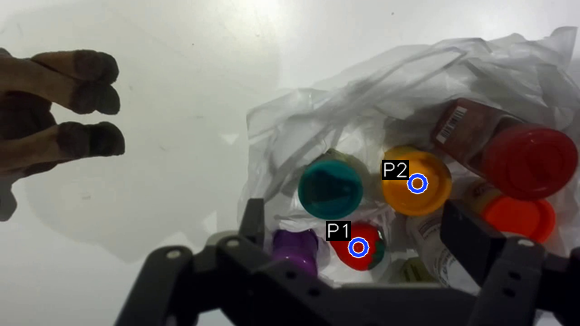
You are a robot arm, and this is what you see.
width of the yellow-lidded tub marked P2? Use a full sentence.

The physical width of the yellow-lidded tub marked P2 comes out to 5.1 cm.

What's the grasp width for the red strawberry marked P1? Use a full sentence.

The width across the red strawberry marked P1 works out to 4.5 cm.

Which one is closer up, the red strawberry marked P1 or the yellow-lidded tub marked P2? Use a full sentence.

Of the red strawberry marked P1 and the yellow-lidded tub marked P2, the lower depth value goes to the yellow-lidded tub.

